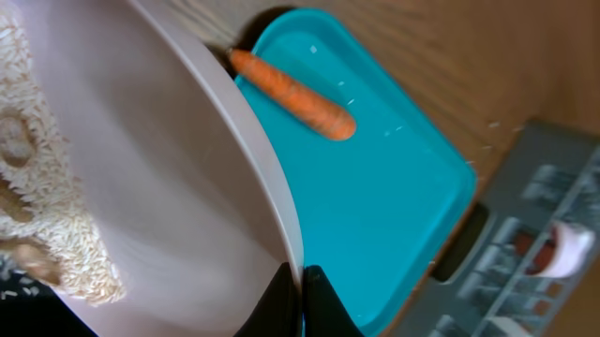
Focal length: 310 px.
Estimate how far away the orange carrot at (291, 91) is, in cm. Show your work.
True size ~ 2.1 cm
Edge pixels: (283, 107), (298, 81)
Size in the image = sqrt((298 - 283)**2 + (107 - 81)**2) = 30 px
Depth = focal length * true size / size in the image = 310 * 2.1 / 30 = 21.7 cm
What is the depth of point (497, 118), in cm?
44.1
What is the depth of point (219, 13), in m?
0.198
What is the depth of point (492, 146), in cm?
46.6
